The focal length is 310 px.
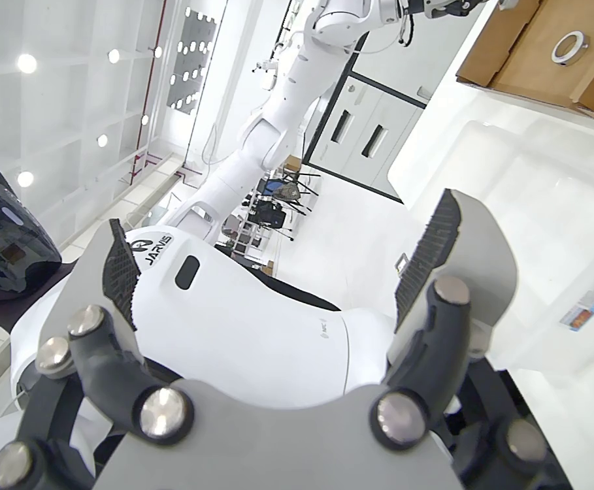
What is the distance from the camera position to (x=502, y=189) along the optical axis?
48.8 cm

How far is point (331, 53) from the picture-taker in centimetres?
48.4

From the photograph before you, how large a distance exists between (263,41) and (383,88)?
5762 millimetres

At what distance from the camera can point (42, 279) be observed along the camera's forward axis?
462mm

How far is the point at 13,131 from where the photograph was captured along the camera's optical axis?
3468 mm

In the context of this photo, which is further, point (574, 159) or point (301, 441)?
point (574, 159)

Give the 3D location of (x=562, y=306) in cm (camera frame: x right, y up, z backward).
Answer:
(21.7, -5.2, -26.1)

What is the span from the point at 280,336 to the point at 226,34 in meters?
6.663

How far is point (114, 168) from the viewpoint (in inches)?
224.47

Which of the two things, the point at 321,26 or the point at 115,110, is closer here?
the point at 321,26

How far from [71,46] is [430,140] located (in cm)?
503.6

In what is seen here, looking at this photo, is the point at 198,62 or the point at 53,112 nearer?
the point at 53,112

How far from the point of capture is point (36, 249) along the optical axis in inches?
18.18

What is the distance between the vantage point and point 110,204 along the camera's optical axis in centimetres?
602.5

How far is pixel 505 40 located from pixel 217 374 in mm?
734

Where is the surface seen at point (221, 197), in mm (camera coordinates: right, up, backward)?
(-154, 89, -597)

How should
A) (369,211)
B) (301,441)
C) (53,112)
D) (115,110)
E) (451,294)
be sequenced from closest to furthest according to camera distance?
1. (301,441)
2. (451,294)
3. (369,211)
4. (53,112)
5. (115,110)

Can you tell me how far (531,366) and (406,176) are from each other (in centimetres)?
61.1

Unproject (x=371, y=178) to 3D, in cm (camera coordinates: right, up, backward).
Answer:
(27.3, 25.2, -120.1)

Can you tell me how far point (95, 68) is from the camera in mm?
4239

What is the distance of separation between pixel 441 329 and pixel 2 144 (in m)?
5.060

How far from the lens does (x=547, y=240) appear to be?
0.389 metres

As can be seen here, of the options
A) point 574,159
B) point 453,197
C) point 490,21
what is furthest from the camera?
point 490,21
